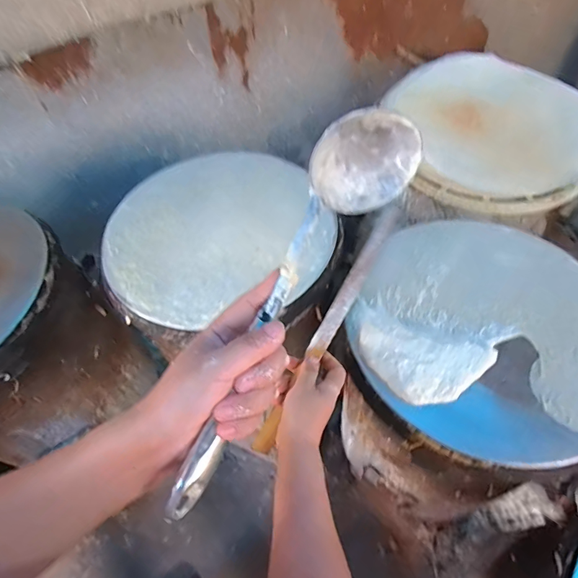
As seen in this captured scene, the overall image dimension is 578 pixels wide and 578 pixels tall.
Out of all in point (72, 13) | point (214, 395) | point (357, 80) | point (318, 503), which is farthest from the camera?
point (357, 80)

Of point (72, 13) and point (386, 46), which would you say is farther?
point (386, 46)

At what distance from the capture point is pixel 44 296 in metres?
0.628

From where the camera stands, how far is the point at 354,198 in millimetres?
373

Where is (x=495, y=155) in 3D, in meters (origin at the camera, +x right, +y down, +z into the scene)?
(0.373, -0.241, 0.758)

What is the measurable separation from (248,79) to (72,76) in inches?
14.55

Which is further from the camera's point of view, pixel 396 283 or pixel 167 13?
pixel 167 13

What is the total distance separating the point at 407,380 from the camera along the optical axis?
0.509 metres

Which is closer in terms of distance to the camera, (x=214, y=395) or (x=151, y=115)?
(x=214, y=395)

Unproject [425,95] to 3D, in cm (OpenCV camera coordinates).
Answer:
(26.3, -37.4, 81.0)

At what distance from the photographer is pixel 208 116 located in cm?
99.4

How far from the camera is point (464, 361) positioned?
20.51 inches

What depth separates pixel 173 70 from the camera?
899 millimetres

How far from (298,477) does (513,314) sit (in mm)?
368

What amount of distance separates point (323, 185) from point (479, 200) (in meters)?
0.490

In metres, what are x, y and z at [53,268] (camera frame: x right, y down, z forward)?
(-0.373, -0.032, 0.663)

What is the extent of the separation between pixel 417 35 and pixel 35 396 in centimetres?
109.6

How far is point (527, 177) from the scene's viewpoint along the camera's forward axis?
73.5 centimetres

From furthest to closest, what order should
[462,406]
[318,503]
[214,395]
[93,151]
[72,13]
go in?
[93,151] > [72,13] > [462,406] > [318,503] > [214,395]

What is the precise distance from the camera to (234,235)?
636 mm

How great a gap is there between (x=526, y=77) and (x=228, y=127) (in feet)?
2.158

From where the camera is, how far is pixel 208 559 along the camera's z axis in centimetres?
116.0

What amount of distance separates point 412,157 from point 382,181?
0.033 m
